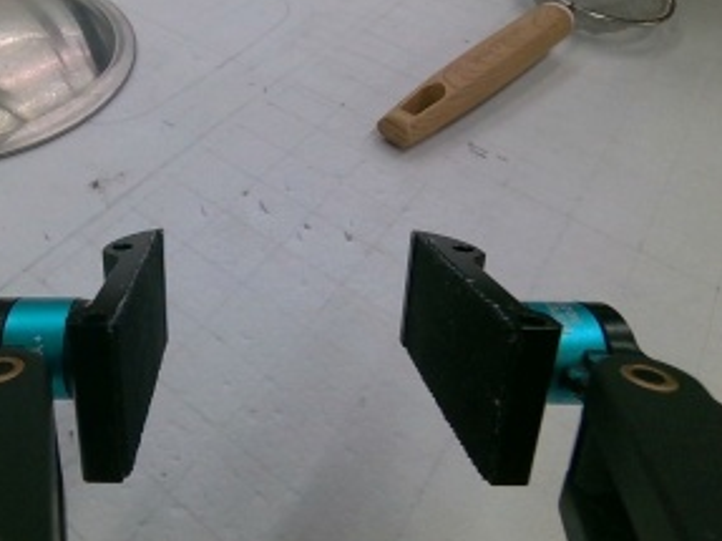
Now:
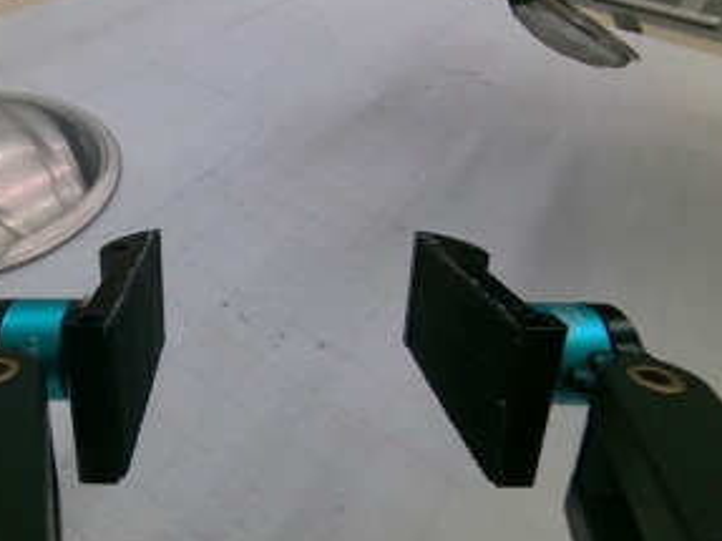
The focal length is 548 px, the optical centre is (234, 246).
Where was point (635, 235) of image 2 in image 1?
[708, 132]
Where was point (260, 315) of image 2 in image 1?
[282, 205]
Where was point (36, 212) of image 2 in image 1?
[43, 96]
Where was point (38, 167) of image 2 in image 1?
[48, 51]
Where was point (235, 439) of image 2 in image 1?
[251, 327]
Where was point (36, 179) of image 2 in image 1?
[44, 64]
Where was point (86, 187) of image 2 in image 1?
[98, 72]
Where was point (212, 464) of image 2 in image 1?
[226, 351]
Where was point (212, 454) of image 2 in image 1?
[226, 341]
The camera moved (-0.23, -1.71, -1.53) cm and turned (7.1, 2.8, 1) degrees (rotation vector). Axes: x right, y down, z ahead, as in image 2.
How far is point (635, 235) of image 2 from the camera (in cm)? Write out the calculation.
In image 1: (708, 132)
Lens distortion: small
With the camera's turn undone = (708, 132) rotated by (-7.1, -2.8, -1) degrees = (654, 197)
Disparity in y = 197 - 235 = -38 px
Pixels from centre = 197 - 246 = -49 px
Depth = (focal length × move down - pixels from centre × move ahead) / disparity = (548 × (-1.71) - (-49) × (-1.53)) / (-38) = (-937.08 - 74.97) / (-38) = -1012.05 / (-38) = 26.6 cm
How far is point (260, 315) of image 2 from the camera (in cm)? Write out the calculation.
In image 1: (282, 205)
Lens distortion: small
With the camera's turn undone = (282, 205) rotated by (-7.1, -2.8, -1) degrees = (255, 272)
Disparity in y = 272 - 315 = -43 px
Pixels from centre = 272 - 246 = 26 px
Depth = (focal length × move down - pixels from centre × move ahead) / disparity = (548 × (-1.71) - 26 × (-1.53)) / (-43) = (-937.08 - (-39.78)) / (-43) = -897.3 / (-43) = 20.9 cm
